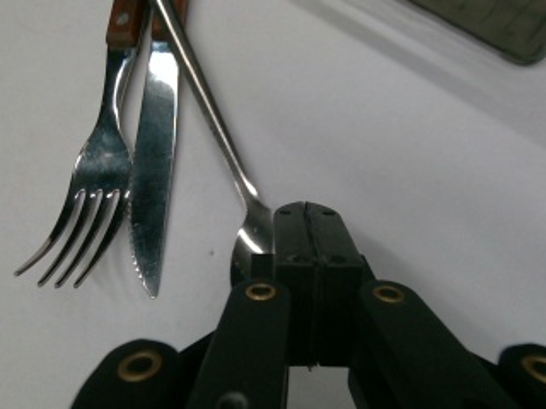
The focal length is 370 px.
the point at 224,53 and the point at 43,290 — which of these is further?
the point at 224,53

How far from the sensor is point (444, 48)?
158mm

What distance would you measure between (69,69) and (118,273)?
9.5 centimetres

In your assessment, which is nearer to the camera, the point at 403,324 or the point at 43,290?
the point at 403,324

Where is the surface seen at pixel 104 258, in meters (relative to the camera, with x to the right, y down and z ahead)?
(-0.058, 0.019, 0.127)

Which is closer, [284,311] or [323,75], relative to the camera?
[284,311]

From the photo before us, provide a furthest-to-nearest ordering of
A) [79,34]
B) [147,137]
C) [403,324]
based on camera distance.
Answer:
[79,34] → [147,137] → [403,324]

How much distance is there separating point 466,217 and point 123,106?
0.137 metres

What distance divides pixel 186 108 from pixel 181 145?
1.7 cm

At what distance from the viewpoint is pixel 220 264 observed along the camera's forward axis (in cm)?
12.5

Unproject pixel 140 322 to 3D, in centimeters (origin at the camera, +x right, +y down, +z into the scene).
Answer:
(-4.3, 3.8, 11.9)

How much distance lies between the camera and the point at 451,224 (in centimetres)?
12.9

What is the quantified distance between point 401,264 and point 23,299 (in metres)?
0.127

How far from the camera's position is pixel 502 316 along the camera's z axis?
0.118 metres

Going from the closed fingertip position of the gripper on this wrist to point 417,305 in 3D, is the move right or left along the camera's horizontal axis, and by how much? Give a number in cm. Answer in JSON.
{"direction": "right", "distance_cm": 1.9}

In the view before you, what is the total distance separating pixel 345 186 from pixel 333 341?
0.228 ft

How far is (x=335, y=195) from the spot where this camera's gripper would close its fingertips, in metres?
0.028

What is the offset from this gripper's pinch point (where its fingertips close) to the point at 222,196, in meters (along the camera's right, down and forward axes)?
(-0.025, -0.009, 0.022)

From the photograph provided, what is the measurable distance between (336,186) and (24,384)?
0.120 m

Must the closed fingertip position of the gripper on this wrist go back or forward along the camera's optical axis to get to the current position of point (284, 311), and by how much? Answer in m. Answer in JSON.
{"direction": "back", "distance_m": 0.048}

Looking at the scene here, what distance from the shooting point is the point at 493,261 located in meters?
0.124

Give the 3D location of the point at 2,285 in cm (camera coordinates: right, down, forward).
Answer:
(-9.2, 2.8, 12.4)

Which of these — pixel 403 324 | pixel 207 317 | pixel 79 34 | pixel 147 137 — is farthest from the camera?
pixel 79 34

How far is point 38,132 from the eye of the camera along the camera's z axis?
0.479 feet

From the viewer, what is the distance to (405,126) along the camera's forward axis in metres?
0.144

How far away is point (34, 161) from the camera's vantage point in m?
0.141

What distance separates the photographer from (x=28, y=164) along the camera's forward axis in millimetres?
141
